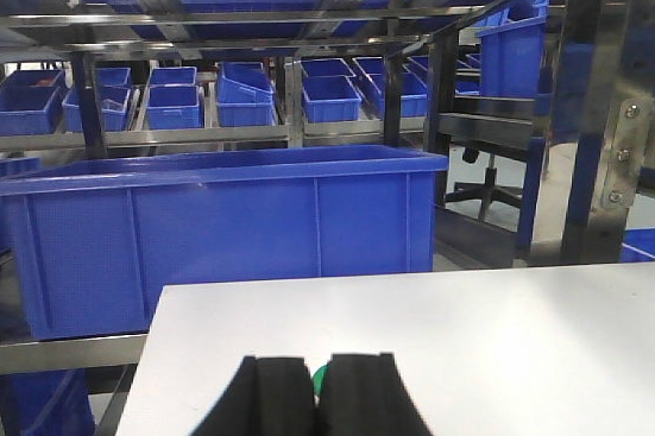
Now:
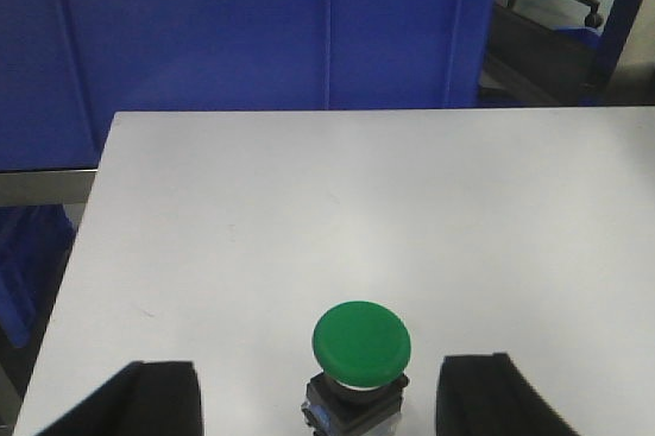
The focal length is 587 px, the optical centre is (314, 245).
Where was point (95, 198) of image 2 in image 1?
[151, 342]
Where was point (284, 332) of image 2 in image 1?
hidden
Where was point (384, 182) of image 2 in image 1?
[364, 322]
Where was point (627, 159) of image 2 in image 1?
[544, 301]
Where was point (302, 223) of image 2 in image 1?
[304, 351]
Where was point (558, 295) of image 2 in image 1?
[494, 386]
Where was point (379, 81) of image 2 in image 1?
[358, 258]
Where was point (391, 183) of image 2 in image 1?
[369, 323]
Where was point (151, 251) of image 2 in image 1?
[193, 373]
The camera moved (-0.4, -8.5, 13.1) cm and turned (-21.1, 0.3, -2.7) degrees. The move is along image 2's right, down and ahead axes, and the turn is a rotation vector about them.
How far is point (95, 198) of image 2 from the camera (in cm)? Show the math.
Match in image 1: (151, 342)
Lens distortion: small
Without the rotation = (151, 342) rotated by (21.1, -0.3, 2.7) degrees = (147, 115)
Parallax in y = 115 - 198 = -83 px
Pixels from centre = 115 - 245 = -130 px
Depth = (focal length * move down - pixels from centre * move ahead) / parallax = (587 * (-8.5) - (-130) * 13.1) / (-83) = (-4989.5 - (-1703)) / (-83) = -3286.5 / (-83) = 39.6 cm
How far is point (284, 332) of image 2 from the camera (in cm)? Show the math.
Match in image 1: hidden, so can't triangulate
Depth ≈ 31.7 cm
